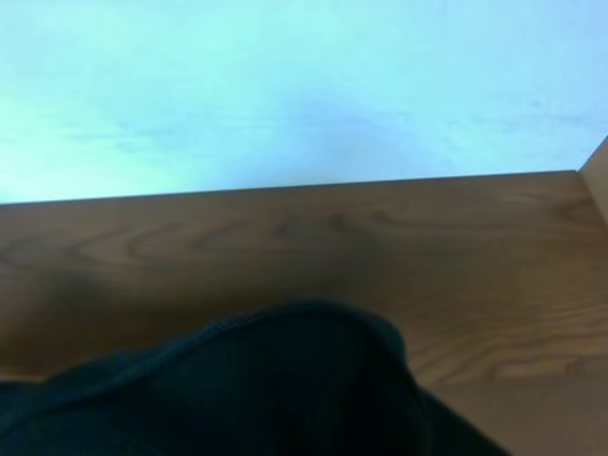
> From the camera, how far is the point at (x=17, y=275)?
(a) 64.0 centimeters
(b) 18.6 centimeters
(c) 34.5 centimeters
(a)
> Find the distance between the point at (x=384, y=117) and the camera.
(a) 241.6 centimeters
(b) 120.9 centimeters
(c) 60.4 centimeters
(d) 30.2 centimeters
(c)
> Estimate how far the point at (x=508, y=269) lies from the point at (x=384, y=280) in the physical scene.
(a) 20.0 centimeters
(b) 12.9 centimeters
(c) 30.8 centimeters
(a)
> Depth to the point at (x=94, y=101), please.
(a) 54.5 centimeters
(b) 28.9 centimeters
(a)
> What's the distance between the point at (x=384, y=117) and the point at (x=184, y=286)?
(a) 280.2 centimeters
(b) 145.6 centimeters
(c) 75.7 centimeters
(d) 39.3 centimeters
(d)
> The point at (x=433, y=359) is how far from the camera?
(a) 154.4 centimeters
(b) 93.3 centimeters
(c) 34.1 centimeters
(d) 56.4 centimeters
(d)
